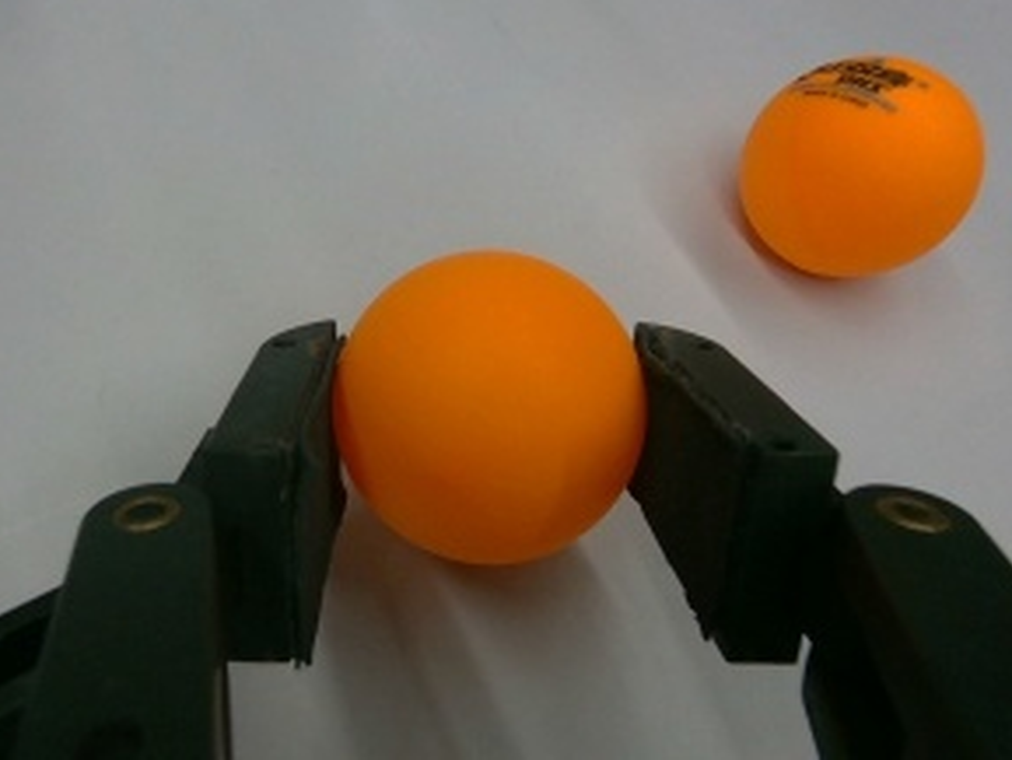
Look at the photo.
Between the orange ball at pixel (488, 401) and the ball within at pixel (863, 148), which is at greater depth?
Probably the ball within.

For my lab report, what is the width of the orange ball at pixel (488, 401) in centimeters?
About 3.2 centimeters across.

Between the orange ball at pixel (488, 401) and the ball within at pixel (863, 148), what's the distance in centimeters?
My estimate is 9.3 centimeters.

